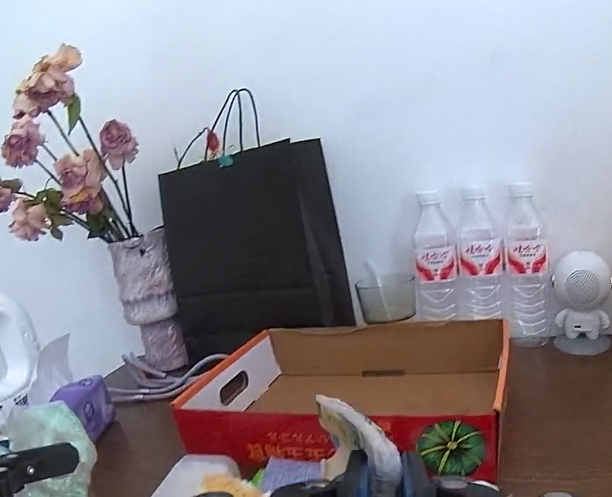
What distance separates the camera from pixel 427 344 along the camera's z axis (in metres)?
0.564

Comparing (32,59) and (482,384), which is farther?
(32,59)

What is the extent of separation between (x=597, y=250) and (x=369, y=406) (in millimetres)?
381

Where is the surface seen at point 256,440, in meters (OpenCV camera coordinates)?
(-0.051, 0.179, 0.426)

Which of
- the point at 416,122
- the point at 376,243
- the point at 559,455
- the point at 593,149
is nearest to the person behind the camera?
the point at 559,455

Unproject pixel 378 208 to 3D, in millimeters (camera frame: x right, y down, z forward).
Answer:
(105, -60, 694)

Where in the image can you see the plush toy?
(222, 487)

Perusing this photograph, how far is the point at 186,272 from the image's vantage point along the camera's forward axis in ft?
2.371

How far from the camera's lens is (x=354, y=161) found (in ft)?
2.280

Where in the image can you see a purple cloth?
(290, 471)

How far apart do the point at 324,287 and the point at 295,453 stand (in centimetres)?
28.0

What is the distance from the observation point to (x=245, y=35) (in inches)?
28.67

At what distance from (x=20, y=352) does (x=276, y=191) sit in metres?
0.437

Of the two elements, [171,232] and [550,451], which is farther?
[171,232]

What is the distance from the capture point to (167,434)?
0.552m

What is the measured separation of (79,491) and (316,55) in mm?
640

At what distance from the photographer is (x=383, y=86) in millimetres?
657

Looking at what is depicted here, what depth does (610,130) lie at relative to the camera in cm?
53.6

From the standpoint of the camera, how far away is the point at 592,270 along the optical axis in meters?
0.520
